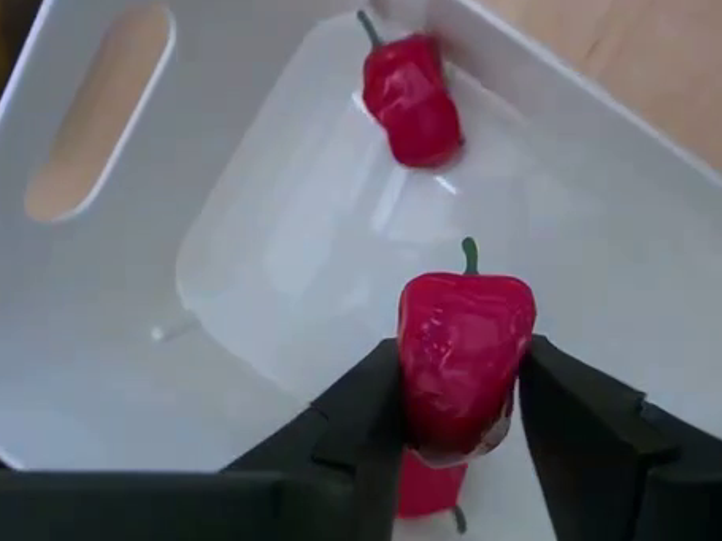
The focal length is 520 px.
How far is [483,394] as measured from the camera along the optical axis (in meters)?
0.085

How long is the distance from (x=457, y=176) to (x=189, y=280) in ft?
0.334

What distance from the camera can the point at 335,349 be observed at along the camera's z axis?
182mm

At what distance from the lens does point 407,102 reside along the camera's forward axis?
0.145 m

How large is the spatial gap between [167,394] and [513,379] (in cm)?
11.3

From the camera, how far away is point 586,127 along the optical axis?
152mm

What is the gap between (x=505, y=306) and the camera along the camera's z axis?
0.287 feet

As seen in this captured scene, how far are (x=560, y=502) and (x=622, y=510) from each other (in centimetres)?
2.0

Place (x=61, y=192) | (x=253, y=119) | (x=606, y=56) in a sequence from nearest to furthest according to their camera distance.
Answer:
(x=606, y=56) < (x=253, y=119) < (x=61, y=192)

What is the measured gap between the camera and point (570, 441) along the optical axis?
0.073m

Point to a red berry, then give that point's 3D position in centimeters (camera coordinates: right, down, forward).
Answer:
(464,343), at (1.7, 1.2, 8.6)

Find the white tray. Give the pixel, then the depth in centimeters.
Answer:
(103, 381), 15.1 centimeters

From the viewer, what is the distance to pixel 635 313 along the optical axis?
0.517 ft

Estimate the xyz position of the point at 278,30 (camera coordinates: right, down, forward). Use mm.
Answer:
(-26, -77, 169)

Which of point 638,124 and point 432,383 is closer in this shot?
point 432,383

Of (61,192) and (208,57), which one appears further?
(61,192)

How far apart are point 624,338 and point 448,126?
89 millimetres

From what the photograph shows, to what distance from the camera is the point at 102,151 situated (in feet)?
0.625

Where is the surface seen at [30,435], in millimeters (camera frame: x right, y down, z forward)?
(-78, 39, 128)
